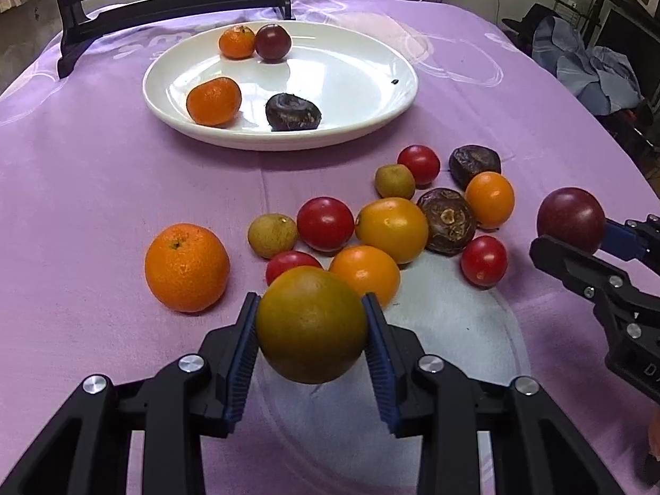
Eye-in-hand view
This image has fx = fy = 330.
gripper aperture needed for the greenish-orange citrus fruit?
I'd estimate 1.4 in.
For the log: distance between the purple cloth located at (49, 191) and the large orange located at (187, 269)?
Around 6.8 in.
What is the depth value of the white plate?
Looks like 11.9 in.
